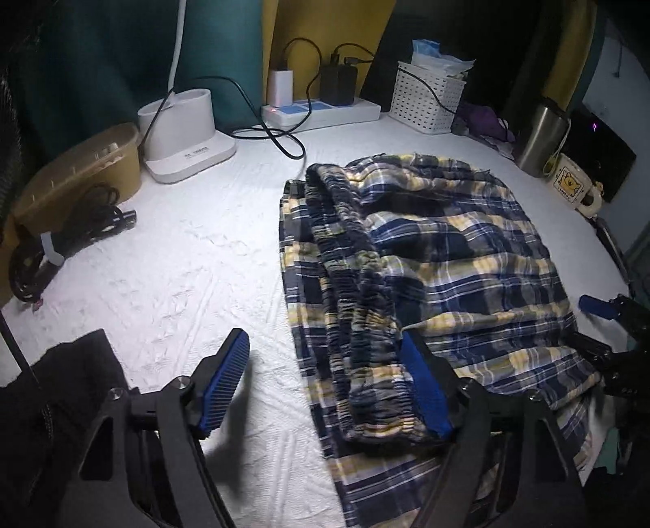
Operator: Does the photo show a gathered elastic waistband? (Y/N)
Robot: Y
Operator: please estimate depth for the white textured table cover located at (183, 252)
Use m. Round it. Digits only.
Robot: 0.16
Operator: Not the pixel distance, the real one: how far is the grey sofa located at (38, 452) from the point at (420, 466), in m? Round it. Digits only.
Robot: Can't see any grey sofa
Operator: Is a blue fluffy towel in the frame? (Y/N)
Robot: N
